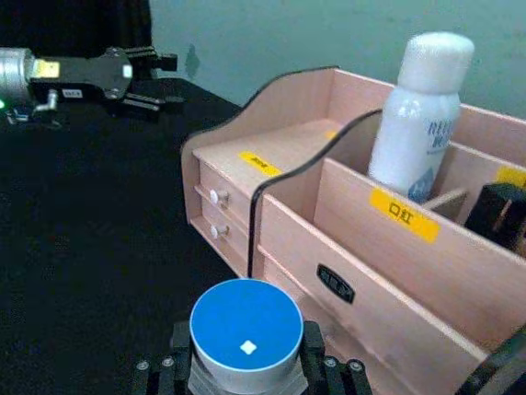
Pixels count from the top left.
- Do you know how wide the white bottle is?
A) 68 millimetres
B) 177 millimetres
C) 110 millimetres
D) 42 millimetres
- D
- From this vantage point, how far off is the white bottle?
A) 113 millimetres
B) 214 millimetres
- B
